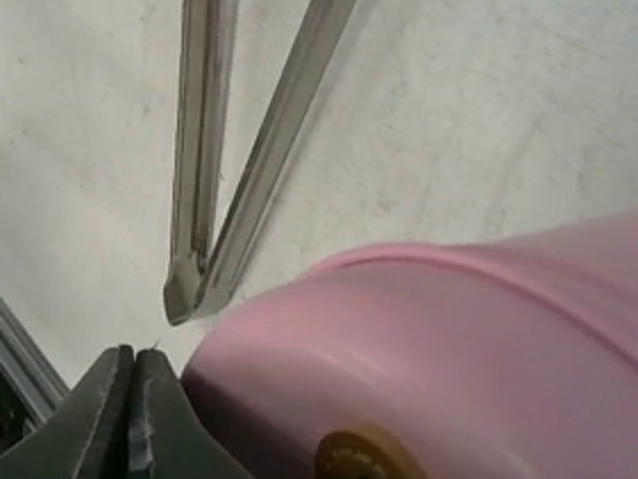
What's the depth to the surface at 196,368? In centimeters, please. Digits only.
13.5
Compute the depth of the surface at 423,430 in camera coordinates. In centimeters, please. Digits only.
10.4
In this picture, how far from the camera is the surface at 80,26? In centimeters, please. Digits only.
47.6
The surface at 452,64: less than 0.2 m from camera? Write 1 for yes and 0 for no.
0
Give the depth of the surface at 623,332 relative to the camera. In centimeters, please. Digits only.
10.6
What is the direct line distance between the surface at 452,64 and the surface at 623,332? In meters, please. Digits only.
0.209
